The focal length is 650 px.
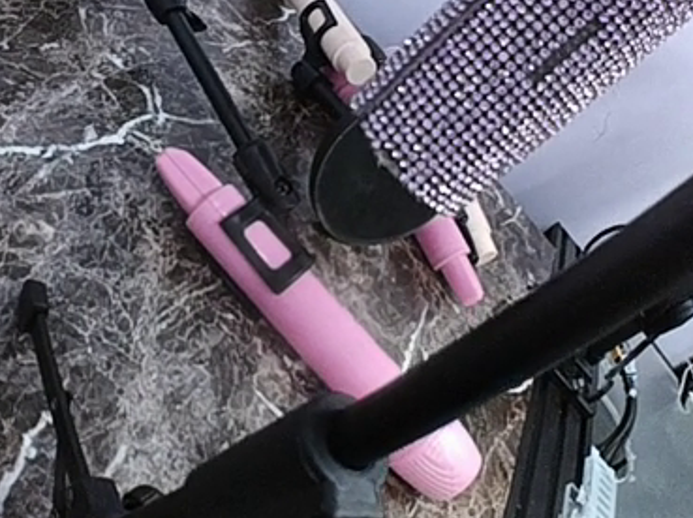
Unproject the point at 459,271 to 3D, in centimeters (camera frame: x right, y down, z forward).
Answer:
(8.5, 0.9, 48.2)

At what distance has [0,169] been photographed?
0.267m

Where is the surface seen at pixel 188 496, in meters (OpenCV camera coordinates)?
(-0.029, 0.045, 0.113)

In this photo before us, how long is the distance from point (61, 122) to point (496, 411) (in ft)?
1.124

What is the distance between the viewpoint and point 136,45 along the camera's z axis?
39.3cm

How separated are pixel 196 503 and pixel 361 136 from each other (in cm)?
29.3

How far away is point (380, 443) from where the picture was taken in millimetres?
95

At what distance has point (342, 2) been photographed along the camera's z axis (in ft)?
2.536

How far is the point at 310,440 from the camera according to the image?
0.097 metres

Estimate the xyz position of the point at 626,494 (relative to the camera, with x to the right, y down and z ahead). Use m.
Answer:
(0.251, 0.211, 0.515)

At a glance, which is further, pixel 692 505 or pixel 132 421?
pixel 692 505

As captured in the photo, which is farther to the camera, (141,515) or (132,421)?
(132,421)

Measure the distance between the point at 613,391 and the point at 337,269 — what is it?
36.7 centimetres

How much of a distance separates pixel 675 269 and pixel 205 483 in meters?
0.085

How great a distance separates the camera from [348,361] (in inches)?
12.55

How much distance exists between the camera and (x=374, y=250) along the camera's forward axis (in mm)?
455

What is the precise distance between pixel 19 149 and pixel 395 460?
0.797ft

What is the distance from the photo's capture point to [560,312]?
0.077 meters

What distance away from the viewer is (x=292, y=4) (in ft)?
1.848

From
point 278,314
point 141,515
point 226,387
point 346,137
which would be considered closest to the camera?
point 141,515

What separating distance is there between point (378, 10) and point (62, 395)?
0.681 metres

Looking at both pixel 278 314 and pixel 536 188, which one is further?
pixel 536 188

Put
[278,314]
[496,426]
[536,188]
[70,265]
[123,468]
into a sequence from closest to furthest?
[123,468] → [70,265] → [278,314] → [496,426] → [536,188]
